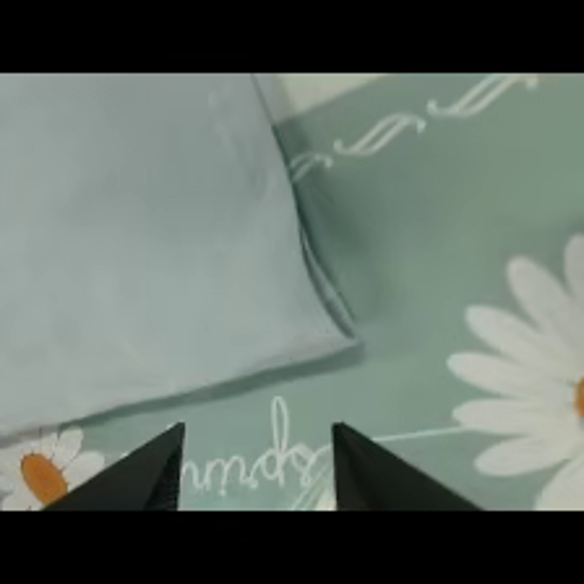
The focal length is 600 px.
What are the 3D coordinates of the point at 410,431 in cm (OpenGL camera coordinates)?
(6.6, -4.5, -25.0)

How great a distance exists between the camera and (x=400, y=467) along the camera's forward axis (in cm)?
15.6

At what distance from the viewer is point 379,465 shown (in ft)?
0.52

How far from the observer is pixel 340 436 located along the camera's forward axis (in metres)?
0.18

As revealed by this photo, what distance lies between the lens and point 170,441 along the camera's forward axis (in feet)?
0.57

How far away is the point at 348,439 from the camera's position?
17.8cm

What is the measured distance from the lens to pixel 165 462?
0.534 feet

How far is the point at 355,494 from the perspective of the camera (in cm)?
16.9

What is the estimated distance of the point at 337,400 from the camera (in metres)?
0.27

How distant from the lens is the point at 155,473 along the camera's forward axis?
0.15m
